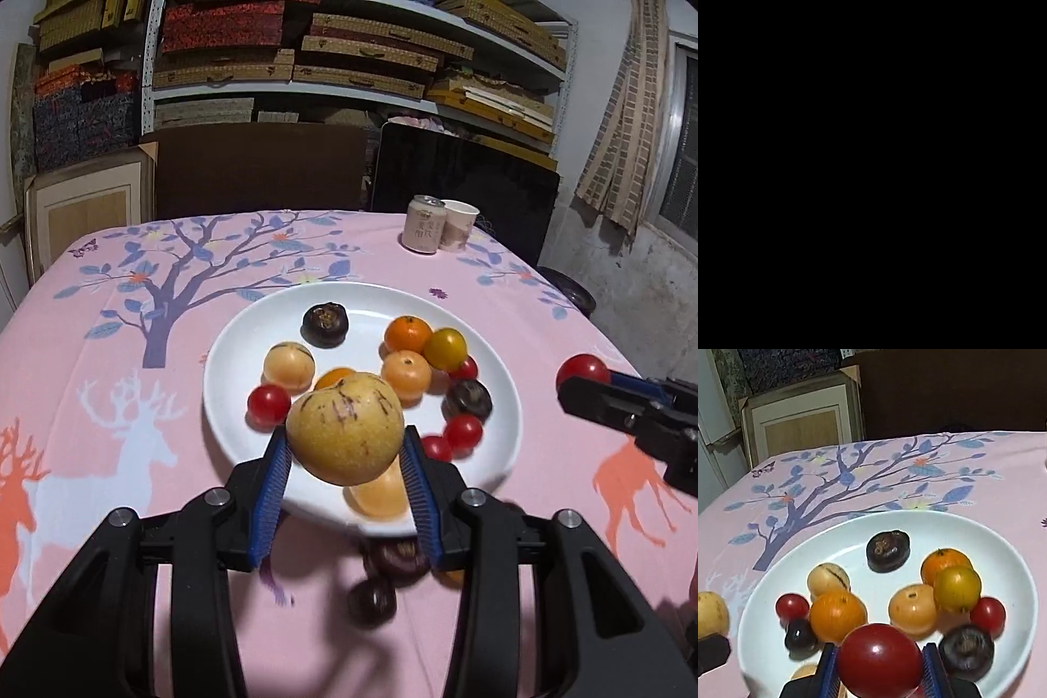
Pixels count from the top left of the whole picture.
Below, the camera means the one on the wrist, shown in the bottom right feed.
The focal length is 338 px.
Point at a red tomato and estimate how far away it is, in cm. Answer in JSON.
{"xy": [880, 661], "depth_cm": 10.7}
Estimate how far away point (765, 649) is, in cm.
28.0
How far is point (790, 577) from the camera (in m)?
0.346
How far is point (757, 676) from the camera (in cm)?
24.9
